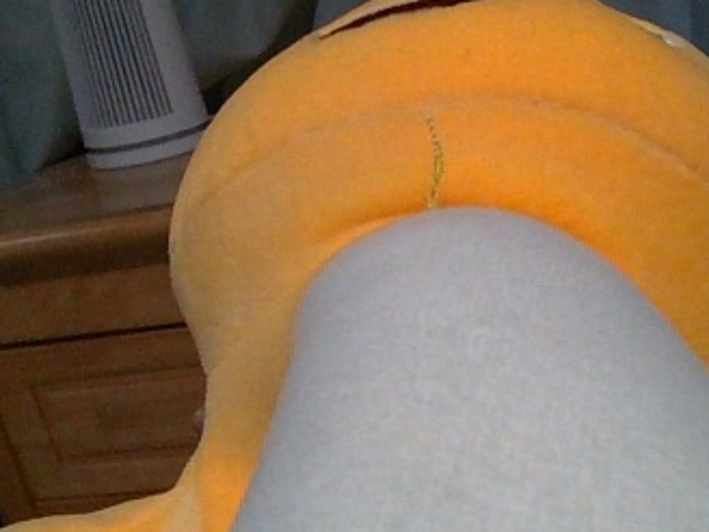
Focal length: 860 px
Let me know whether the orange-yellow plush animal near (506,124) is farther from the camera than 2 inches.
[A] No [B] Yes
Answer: [B]
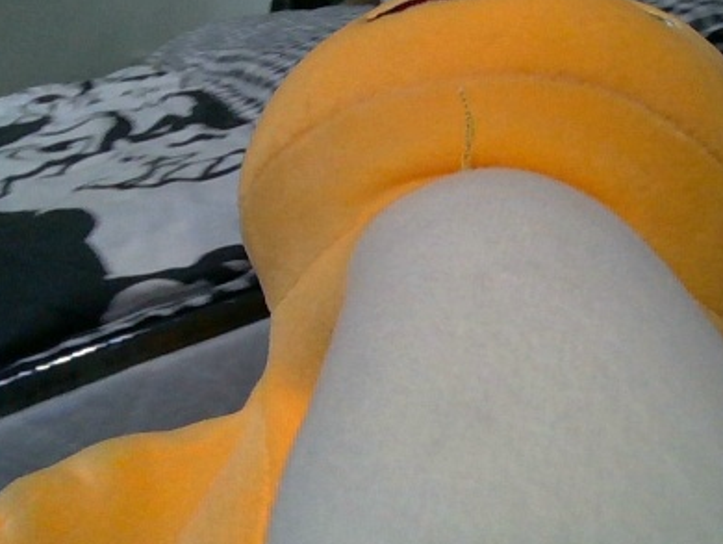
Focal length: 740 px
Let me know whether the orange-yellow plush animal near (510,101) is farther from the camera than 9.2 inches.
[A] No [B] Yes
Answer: [A]
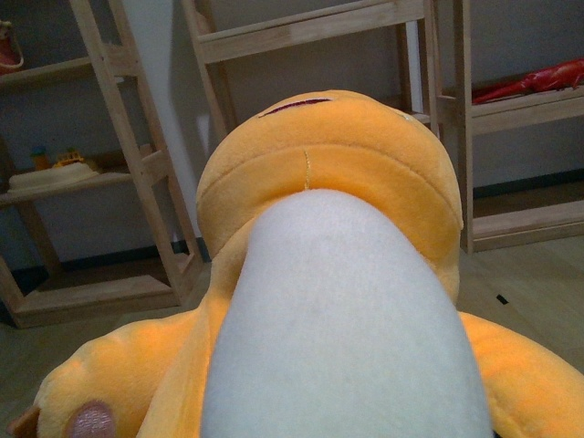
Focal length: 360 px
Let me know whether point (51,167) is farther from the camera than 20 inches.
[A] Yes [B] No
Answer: [A]
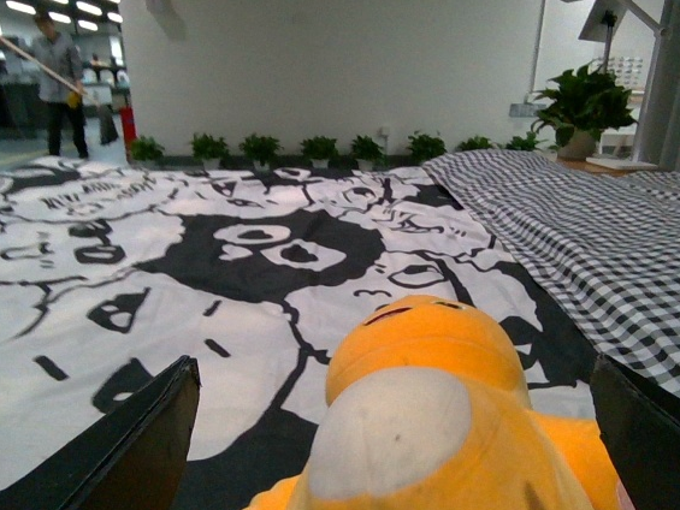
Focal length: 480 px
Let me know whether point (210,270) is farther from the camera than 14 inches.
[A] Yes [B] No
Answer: [A]
